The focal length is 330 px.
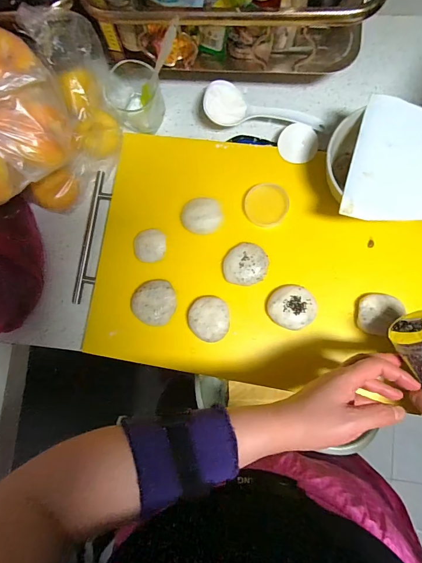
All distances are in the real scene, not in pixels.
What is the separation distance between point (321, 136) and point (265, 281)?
214 mm

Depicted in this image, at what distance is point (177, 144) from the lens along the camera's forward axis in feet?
1.567

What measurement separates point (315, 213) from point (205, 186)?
0.512 feet

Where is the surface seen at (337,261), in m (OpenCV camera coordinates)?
(0.166, -0.027, 0.448)

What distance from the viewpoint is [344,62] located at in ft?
1.422

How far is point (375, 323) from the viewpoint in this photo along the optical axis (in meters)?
0.430

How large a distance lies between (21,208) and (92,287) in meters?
0.152

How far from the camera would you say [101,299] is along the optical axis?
0.463 metres

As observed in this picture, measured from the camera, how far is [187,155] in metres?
0.475

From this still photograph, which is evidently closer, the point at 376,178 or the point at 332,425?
the point at 332,425

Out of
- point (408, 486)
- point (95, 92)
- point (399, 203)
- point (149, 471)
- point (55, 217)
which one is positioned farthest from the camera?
point (408, 486)

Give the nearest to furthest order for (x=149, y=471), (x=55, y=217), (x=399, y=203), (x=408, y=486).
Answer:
(x=149, y=471) → (x=399, y=203) → (x=55, y=217) → (x=408, y=486)

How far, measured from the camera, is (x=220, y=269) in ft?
1.502

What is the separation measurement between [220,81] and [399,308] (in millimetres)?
391

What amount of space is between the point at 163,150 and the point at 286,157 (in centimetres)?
17.3

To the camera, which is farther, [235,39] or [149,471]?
[235,39]

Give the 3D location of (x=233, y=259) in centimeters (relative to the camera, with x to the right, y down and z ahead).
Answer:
(2.9, -2.9, 44.5)

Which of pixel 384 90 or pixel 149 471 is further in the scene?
pixel 384 90

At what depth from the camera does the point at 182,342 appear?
458 millimetres

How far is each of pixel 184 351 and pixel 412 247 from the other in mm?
329

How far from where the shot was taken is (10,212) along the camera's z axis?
0.452 m

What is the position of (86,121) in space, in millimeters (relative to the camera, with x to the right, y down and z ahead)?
(-167, -215, 436)

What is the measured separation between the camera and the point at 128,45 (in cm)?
43.2
